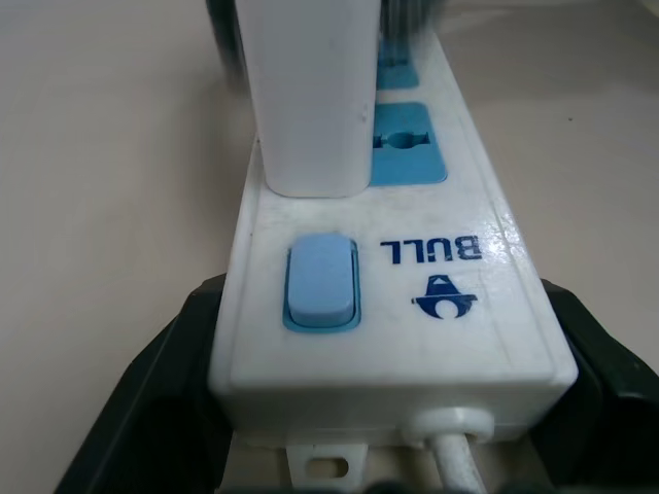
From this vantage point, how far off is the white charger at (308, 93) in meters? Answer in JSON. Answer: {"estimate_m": 0.068}
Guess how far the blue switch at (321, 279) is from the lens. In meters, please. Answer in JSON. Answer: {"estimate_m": 0.069}
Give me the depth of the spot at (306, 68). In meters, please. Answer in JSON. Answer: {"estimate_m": 0.065}
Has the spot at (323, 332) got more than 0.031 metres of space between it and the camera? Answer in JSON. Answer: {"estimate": true}
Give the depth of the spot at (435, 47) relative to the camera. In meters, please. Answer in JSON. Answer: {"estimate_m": 0.129}
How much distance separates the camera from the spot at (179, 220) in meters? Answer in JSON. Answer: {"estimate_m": 0.134}
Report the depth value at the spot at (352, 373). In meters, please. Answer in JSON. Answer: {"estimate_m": 0.061}
